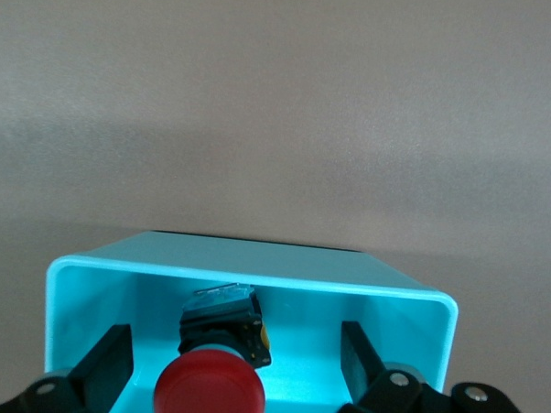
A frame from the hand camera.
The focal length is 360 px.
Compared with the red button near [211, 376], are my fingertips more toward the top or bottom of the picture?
top

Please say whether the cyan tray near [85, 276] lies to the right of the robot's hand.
no

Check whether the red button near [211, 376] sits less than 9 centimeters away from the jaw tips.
yes

